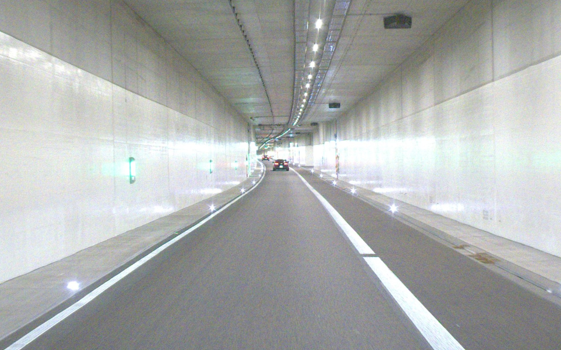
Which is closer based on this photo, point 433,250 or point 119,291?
point 119,291

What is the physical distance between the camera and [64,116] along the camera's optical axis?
1765cm

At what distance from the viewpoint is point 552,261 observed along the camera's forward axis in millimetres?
18020

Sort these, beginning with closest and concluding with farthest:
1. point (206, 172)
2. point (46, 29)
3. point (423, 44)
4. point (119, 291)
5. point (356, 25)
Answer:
point (119, 291) → point (46, 29) → point (356, 25) → point (423, 44) → point (206, 172)

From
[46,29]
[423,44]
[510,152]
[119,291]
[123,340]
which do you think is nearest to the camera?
[123,340]

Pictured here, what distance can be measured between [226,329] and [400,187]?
1532 inches

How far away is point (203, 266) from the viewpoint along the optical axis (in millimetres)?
17359

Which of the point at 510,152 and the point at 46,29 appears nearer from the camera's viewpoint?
the point at 46,29

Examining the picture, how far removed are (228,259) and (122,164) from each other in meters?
5.17

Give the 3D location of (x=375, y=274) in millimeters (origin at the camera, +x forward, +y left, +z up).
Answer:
(16182, -1284, -1341)

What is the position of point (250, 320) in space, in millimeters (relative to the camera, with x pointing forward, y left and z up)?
(11609, 294, -1407)

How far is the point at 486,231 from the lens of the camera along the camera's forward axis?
2506cm

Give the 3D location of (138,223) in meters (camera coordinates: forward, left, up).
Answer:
(25.28, 3.01, -1.03)

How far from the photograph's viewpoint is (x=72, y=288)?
14.0 metres

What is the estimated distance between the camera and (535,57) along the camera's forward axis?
66.5ft

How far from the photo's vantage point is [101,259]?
59.3 feet

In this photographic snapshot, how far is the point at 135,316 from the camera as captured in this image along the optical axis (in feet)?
38.6

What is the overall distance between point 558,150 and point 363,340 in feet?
30.1

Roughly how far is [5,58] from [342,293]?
4843 millimetres

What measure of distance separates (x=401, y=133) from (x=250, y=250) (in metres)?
28.8

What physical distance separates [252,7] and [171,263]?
10078 millimetres

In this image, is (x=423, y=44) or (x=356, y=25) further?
(x=423, y=44)

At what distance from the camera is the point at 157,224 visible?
27716 millimetres
